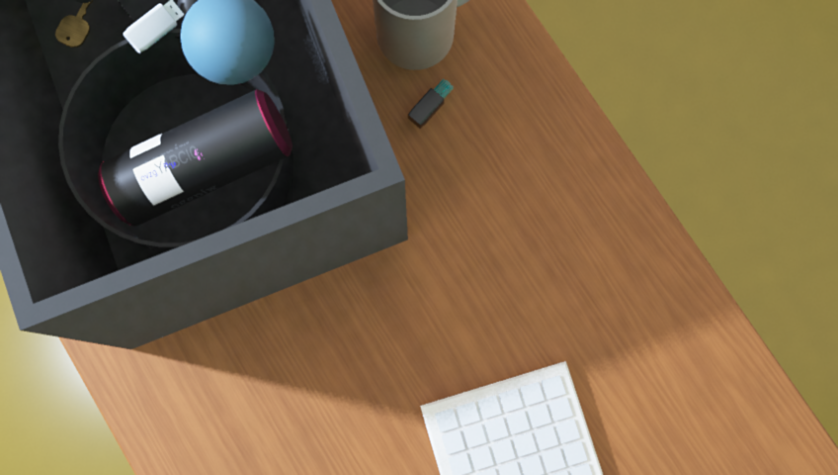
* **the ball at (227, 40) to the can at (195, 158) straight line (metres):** 0.086
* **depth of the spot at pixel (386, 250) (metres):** 0.788
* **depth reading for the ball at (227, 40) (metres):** 0.618
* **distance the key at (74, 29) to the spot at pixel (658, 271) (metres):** 0.576
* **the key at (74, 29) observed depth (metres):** 0.818
